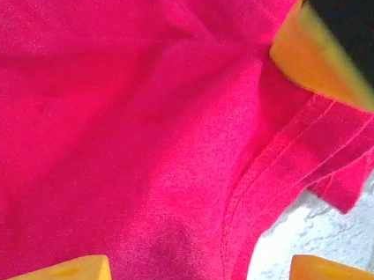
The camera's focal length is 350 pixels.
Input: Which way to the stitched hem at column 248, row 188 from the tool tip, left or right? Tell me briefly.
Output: Right for the stitched hem at column 248, row 188.
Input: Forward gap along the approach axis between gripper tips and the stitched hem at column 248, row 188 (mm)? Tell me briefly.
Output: About 54mm along the axis.
